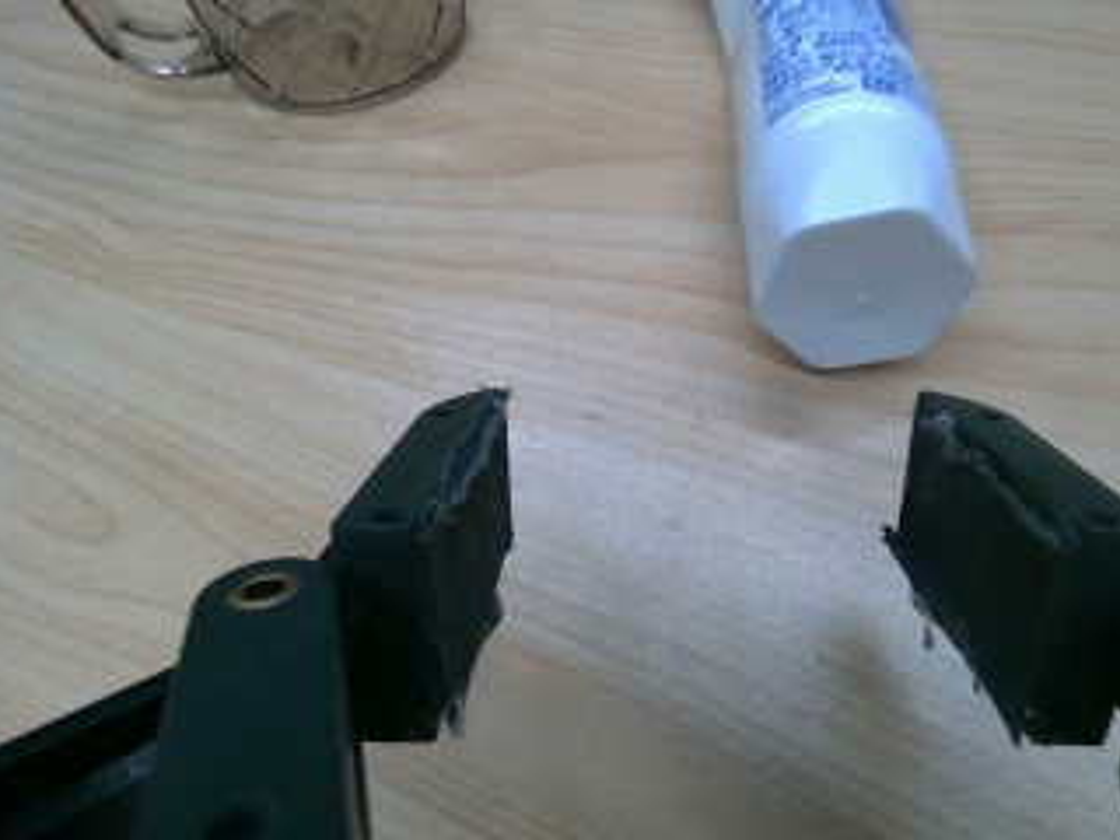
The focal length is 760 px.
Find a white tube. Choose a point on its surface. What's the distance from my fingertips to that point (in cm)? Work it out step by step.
Where the fingertips would meet: at (706, 464), depth ≈ 11.2 cm
White tube: at (862, 257), depth ≈ 12.1 cm
Ahead = object depth - fingertip depth = 12.1 - 11.2 = 0.9 cm
Right of the fingertips ≈ 2.6 cm
Down from the fingertips ≈ -3.2 cm
Straight-line distance = sqrt(ahead^2 + right^2 + down^2) = sqrt(0.9^2 + 2.6^2 + (-3.2)^2) = 4.2 cm
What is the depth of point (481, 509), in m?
0.083
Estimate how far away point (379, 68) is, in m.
0.203
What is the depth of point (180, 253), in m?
0.181
